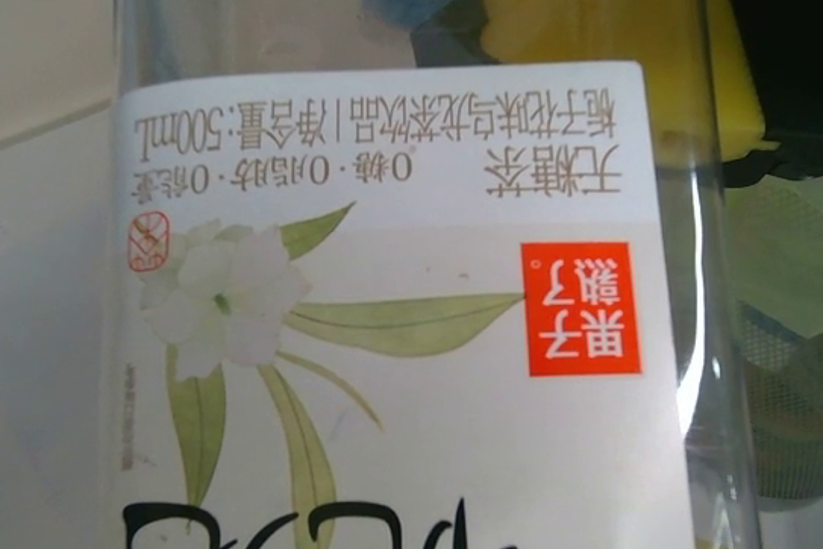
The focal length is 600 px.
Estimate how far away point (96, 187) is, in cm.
47.5
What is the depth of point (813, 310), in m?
0.262
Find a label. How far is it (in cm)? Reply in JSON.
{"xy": [391, 369], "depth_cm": 5.2}
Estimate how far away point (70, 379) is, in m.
0.345
